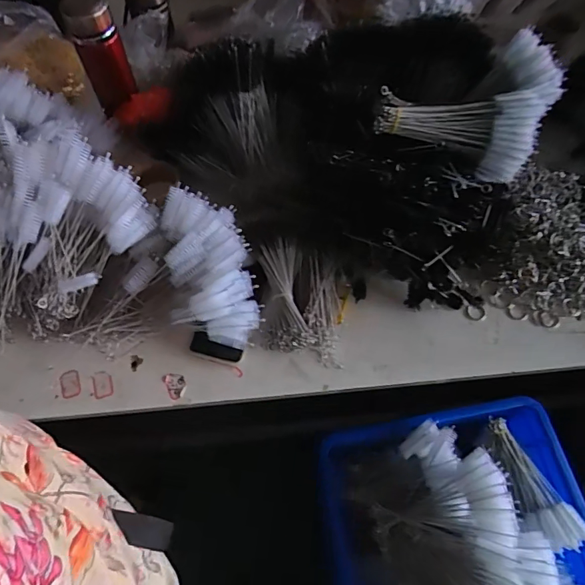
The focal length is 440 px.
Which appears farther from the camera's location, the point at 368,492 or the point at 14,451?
the point at 368,492

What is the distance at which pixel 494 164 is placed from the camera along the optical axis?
0.580 metres

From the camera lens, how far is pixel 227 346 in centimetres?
57.9

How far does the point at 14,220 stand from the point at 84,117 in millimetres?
303

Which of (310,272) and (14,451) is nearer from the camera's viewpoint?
(14,451)

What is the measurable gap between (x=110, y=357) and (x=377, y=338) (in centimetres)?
36.3

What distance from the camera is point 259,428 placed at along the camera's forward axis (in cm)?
109.7

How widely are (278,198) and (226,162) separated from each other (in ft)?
0.327

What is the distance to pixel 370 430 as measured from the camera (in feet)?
2.603

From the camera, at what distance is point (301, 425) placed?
108.5 centimetres

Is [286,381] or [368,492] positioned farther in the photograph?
[368,492]

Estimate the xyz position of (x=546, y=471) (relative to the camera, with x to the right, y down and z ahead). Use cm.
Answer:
(41.9, 29.5, 73.3)

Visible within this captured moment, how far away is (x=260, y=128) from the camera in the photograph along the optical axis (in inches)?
25.76

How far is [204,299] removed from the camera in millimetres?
533

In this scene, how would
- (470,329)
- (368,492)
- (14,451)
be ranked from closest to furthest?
(14,451)
(470,329)
(368,492)

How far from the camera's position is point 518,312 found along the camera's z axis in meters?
0.621

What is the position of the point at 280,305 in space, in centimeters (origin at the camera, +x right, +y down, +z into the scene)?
(-1.6, 1.7, 59.4)

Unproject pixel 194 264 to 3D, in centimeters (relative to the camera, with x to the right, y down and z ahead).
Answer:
(-12.6, -3.6, 57.6)

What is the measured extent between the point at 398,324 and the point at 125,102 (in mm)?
569

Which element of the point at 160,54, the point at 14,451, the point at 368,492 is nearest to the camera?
the point at 14,451

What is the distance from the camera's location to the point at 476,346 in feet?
1.961

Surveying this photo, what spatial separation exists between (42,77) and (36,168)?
369 mm

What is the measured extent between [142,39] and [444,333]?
2.548 ft
